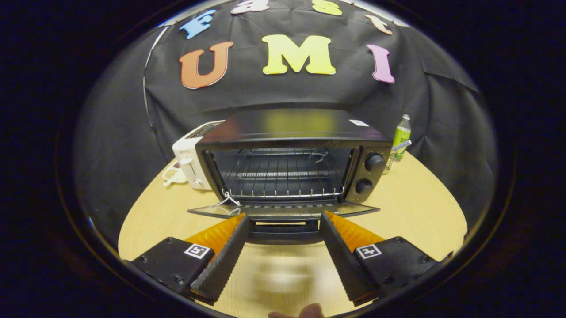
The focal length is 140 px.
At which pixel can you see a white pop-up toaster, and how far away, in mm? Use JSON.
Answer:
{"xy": [191, 160], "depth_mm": 271}

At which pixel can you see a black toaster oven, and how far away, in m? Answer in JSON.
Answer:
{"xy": [292, 132], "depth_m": 0.196}

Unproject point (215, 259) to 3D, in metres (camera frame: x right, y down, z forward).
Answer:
(-0.044, 0.068, 0.062)

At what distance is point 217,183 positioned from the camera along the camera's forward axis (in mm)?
244

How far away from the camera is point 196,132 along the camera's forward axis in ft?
1.065

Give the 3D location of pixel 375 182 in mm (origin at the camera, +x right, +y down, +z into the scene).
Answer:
(169, 38, 238)

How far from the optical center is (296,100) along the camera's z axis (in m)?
0.568

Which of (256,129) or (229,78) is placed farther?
(229,78)

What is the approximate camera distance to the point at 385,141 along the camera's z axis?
0.183 metres

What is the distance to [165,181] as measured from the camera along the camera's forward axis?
361mm

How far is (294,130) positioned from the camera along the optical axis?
0.671ft

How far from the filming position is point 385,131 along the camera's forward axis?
2.130 feet

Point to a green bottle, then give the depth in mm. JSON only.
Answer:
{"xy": [402, 136], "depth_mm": 365}

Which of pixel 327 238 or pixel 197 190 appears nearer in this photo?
pixel 327 238

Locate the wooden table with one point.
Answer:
[416, 207]

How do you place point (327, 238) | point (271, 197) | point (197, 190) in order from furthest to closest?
point (197, 190) > point (271, 197) > point (327, 238)

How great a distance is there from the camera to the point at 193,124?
0.575 meters

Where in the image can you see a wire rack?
[283, 175]

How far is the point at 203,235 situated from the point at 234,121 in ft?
0.810

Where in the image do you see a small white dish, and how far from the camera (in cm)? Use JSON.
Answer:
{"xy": [172, 176], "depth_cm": 36.8}

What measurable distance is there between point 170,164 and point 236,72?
0.527 metres

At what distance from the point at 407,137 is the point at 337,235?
48.6 cm

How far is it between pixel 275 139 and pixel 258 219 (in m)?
0.112
